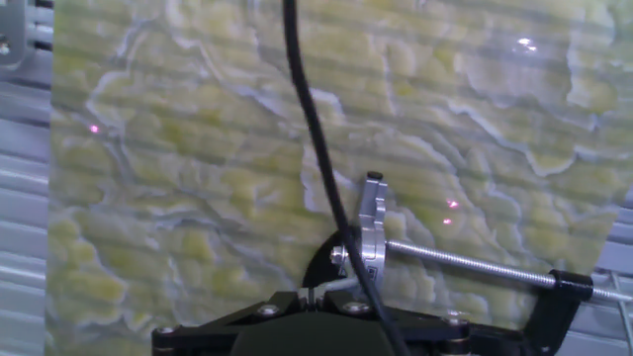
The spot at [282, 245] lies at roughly 503 mm from the camera.
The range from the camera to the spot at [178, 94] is 458 mm.
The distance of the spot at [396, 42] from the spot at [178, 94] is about 225 mm.
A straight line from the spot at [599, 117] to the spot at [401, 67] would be 203 mm long.
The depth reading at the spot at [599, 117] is 444 mm.
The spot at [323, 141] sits 465 mm from the camera.
